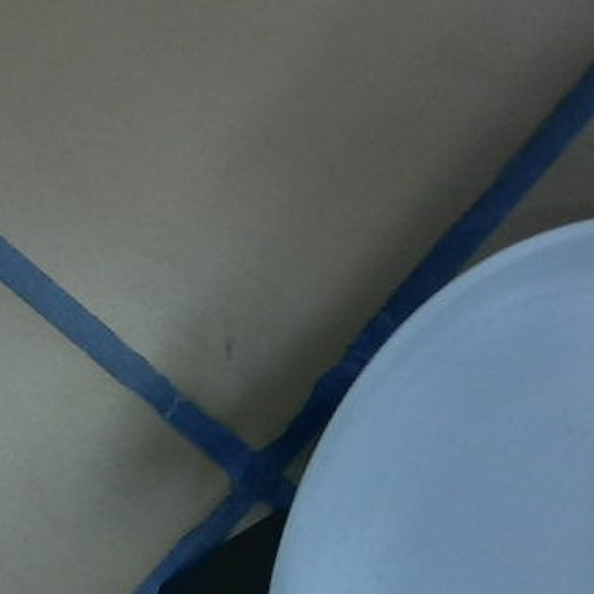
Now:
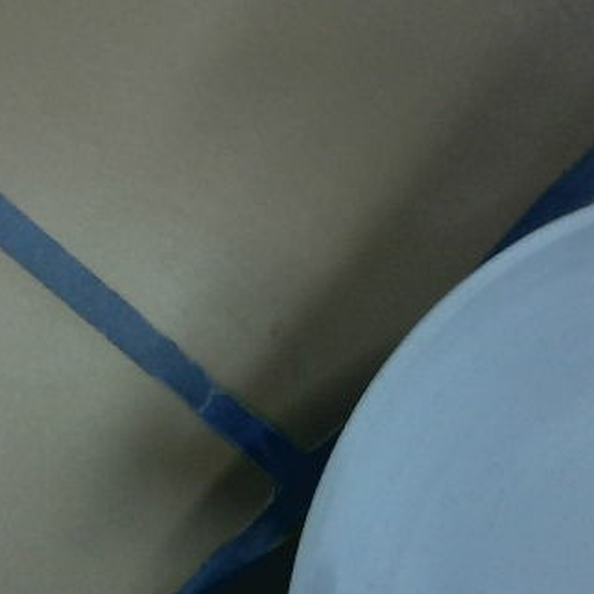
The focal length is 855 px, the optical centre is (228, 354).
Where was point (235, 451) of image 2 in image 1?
[196, 449]
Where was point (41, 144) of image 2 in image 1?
[33, 195]
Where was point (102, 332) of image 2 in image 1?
[84, 350]
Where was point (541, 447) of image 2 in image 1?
[446, 437]
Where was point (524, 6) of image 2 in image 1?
[426, 80]
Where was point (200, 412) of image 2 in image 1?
[167, 417]
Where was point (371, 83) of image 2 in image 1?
[304, 143]
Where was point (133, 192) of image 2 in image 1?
[110, 233]
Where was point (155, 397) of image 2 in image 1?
[130, 405]
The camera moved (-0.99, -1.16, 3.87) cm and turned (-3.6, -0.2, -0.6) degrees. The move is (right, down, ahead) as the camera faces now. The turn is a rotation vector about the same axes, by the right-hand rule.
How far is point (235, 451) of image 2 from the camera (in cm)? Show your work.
In image 1: (196, 449)
Lens distortion: small
Corrected for the turn = (196, 449) rotated by (3.6, 0.2, 0.6) degrees = (198, 395)
Disparity in y = 395 - 451 = -56 px
Pixels from centre = 395 - 354 = 41 px
Depth = (focal length * move down - pixels from centre * move ahead) / disparity = (855 * (-1.16) - 41 * 3.87) / (-56) = (-991.8 - 158.67) / (-56) = -1150.47 / (-56) = 20.5 cm
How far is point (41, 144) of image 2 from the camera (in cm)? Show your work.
In image 1: (33, 195)
Lens distortion: small
Corrected for the turn = (33, 195) rotated by (3.6, 0.2, 0.6) degrees = (35, 137)
Disparity in y = 137 - 144 = -7 px, too small to triangulate
Depth ~ 19.4 cm
